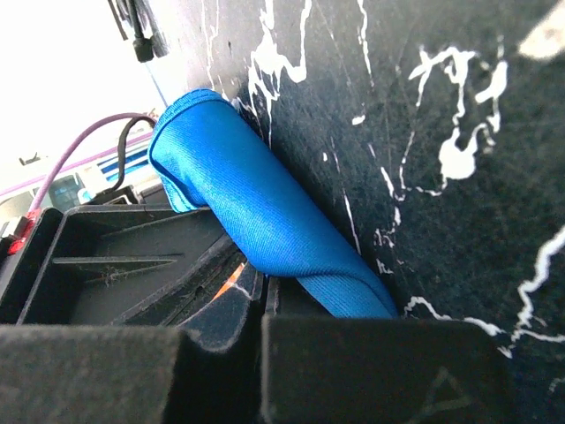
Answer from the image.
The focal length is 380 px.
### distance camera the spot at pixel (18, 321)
I'd say 12.7 cm.

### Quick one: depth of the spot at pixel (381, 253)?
Around 8.7 cm.

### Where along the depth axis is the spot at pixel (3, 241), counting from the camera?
Approximately 14.4 cm.

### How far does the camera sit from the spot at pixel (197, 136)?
The camera is 12.0 cm from the spot at pixel (197, 136).

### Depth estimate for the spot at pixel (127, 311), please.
Somewhere near 12.9 cm.

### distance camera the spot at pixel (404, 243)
The spot at pixel (404, 243) sits about 7.5 cm away.

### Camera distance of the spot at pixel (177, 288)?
It's about 13.1 cm away.

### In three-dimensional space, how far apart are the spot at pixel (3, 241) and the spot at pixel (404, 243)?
About 14.6 cm.

